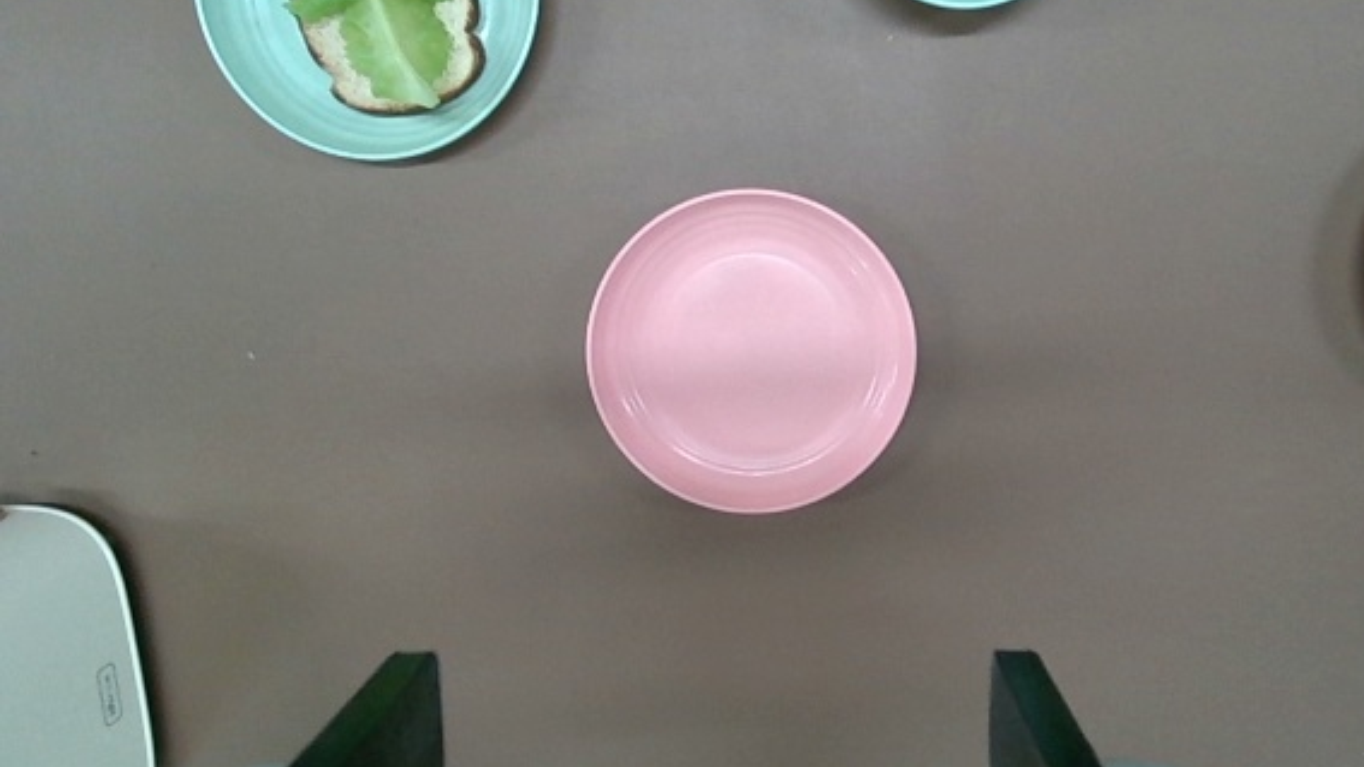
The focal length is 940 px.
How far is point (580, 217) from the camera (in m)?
0.575
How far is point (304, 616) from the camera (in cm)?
61.5
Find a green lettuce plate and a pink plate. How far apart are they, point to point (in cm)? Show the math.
Green lettuce plate: pixel (248, 22), depth ≈ 54.6 cm
Pink plate: pixel (751, 323), depth ≈ 57.9 cm
Difference across the image ≈ 34.6 cm
Depth difference = 57.9 - 54.6 = 3.3 cm
Straight-line distance = sqrt(difference across the image^2 + depth difference^2) = sqrt(34.6^2 + 3.3^2) = 34.8 cm
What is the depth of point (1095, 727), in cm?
62.0
